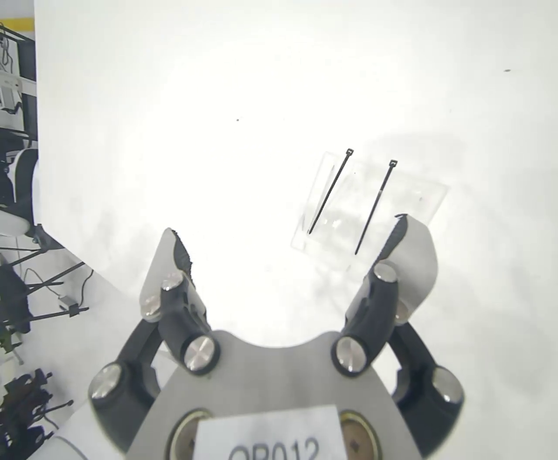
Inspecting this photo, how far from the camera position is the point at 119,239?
373mm

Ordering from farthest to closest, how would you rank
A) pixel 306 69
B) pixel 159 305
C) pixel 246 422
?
pixel 306 69 > pixel 159 305 > pixel 246 422

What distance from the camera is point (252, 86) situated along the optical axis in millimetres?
225

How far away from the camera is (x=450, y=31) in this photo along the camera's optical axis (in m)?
0.154

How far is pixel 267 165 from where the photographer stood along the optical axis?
0.231 meters

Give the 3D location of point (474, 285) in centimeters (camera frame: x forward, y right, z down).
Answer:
(16.8, 16.5, 5.8)

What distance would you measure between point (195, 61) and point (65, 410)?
4.635 metres

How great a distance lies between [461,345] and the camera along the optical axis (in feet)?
0.577

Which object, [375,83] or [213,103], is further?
[213,103]

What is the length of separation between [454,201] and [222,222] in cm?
24.8

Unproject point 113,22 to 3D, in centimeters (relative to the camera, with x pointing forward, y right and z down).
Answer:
(30.3, -26.7, -30.8)

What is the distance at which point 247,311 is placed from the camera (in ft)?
0.877

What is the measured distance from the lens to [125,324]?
169.3 centimetres

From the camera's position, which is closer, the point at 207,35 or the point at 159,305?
the point at 159,305

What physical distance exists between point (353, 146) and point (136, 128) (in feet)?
1.105

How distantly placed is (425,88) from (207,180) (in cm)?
25.3

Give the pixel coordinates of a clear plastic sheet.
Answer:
(418,196)

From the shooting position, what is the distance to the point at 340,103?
19.2 centimetres
